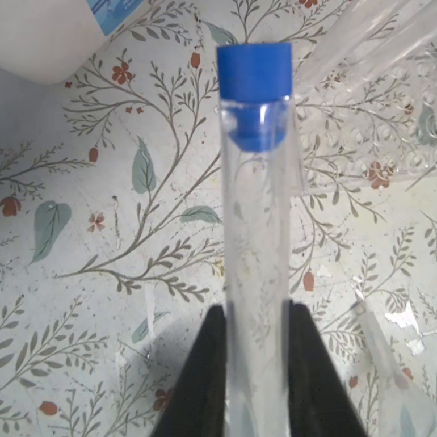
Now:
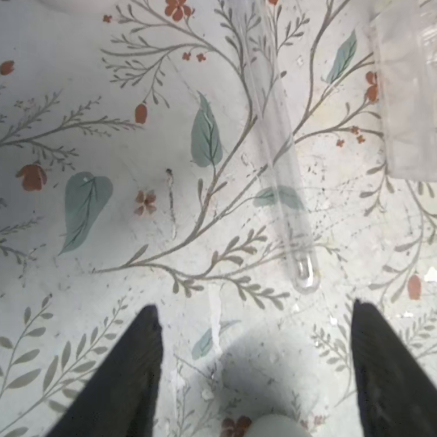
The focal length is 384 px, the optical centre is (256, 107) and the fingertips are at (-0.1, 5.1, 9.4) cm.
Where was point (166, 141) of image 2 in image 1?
[112, 174]
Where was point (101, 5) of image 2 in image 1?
[61, 77]
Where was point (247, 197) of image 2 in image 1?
[175, 215]
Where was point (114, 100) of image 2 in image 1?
[73, 145]
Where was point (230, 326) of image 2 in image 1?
[162, 316]
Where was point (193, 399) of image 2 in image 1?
[132, 374]
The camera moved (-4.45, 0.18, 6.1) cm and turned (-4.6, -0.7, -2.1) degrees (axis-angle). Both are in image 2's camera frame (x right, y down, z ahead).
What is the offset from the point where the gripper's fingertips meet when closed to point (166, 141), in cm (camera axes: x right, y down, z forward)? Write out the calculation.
In image 1: (112, 174)
Lens distortion: small
Without the rotation = (112, 174) rotated by (4.6, 0.7, 2.1) degrees = (117, 137)
Shift in x = 117 − 166 = -49 px
Pixels from centre = 117 − 256 = -139 px
Depth = (focal length × move right − pixels from centre × move ahead) ÷ shift = (384 × (-4.45) − (-139) × 6.1) ÷ (-49) = (-1708.8 − (-847.9)) ÷ (-49) = -860.9 ÷ (-49) = 17.6 cm
Right of the camera ≈ -4.1 cm
Down from the camera ≈ 1.4 cm
From the fingertips = (right, down, depth) − fingertips = (-4.1, 1.4, 17.6) − (-0.1, 5.1, 9.4) = (-4.0, -3.7, 8.2) cm
If I closed now, would that point be between the fingertips? no
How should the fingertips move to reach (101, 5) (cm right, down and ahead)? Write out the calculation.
In image 1: (61, 77)
Lens distortion: small
Without the rotation = (61, 77) rotated by (4.6, 0.7, 2.1) degrees = (67, 39)
Shift in x = 67 − 101 = -34 px
Pixels from centre = 67 − 256 = -189 px
Depth = (focal length × move right − pixels from centre × move ahead) ÷ shift = (384 × (-4.45) − (-189) × 6.1) ÷ (-34) = (-1708.8 − (-1152.9)) ÷ (-34) = -555.9 ÷ (-34) = 16.3 cm
Right of the camera ≈ -6.5 cm
Down from the camera ≈ -4.1 cm
From the fingertips = (right, down, depth) − fingertips = (-6.5, -4.1, 16.3) − (-0.1, 5.1, 9.4) = (-6.4, -9.2, 6.9) cm
If I closed now, would that point be between the fingertips? no
